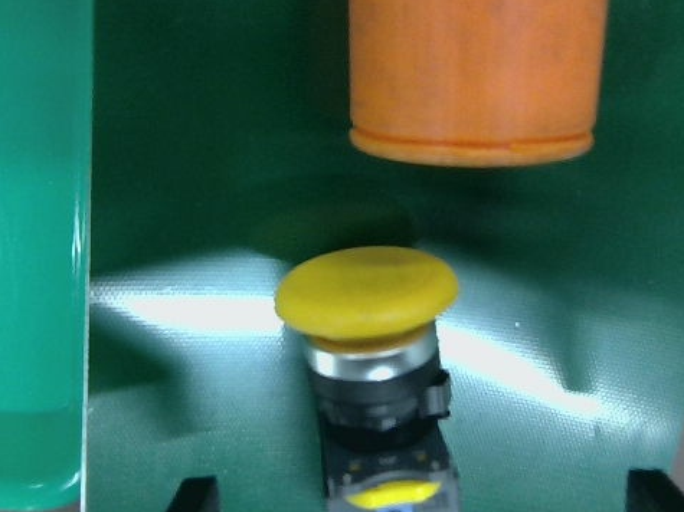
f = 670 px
Compute the depth of the surface at (54,259) in camera coordinates. I need it in meters. Number only.
0.217

So how far is the surface at (408,378) from the surface at (617,26) (meters)? Number only.
0.086

is the camera less than 0.4 m away from the surface at (58,472)
yes

Which is farther out, the surface at (408,378) or the surface at (524,348)?
surface at (524,348)

Tell me the distance from the camera to the surface at (465,55). I need it in meters. Number only.
0.110

Please compute the straight-line distance between the surface at (301,210) and the surface at (54,259). I need it in meters. Number only.
0.109

